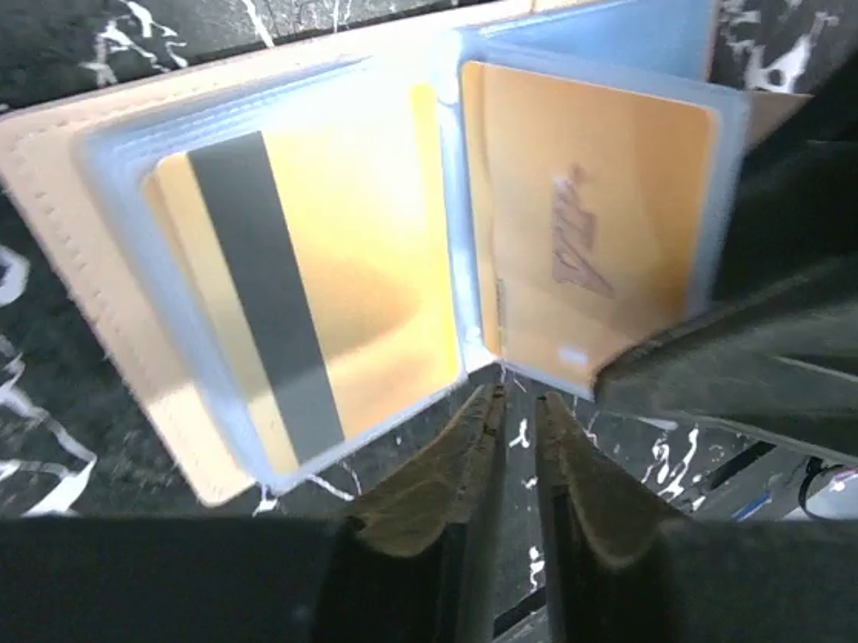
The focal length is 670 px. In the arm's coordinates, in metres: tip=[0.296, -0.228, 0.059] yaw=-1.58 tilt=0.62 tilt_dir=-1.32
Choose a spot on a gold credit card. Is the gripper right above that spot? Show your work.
Gold credit card: pixel (586, 153)
Spot straight below the gripper: (429, 301)
Error right in the picture ≈ 0.028 m
Error up in the picture ≈ 0.046 m
Picture right, in the arm's axes = (cos(yaw), sin(yaw)) = (cos(-1.58), sin(-1.58)) = (-0.009, -1.000)
Picture up, in the arm's axes = (-sin(yaw), cos(yaw)) = (1.000, -0.009)
Move = error right × picture right + error up × picture up = 0.028 × (-0.009, -1.000) + 0.046 × (1.000, -0.009) = (0.046, -0.028) m
New position = tip + move = (0.296, -0.228) + (0.046, -0.028) = (0.342, -0.256) m
Distance to move = √(0.046² + (-0.028)²) = 0.054 m
Lined up (within 0.02 m)? 0.054 ≥ 0.02, so no
